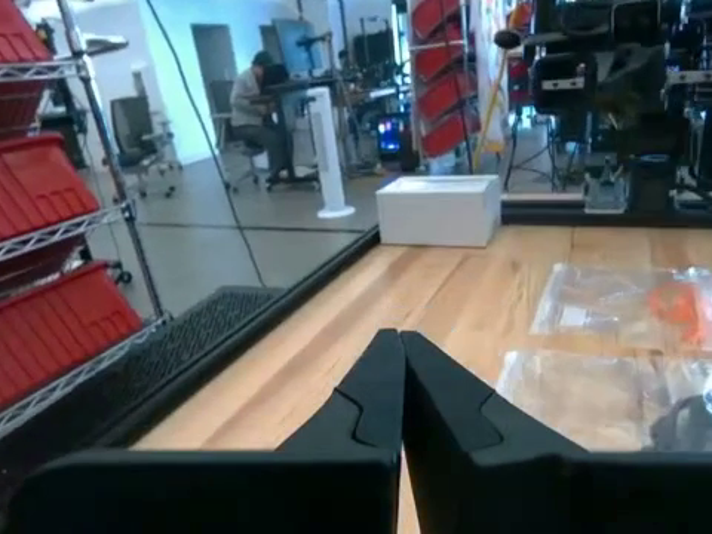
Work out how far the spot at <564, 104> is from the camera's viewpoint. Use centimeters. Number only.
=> 53.7
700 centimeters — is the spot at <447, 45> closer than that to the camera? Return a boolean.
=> True
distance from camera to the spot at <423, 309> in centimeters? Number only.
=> 51.7
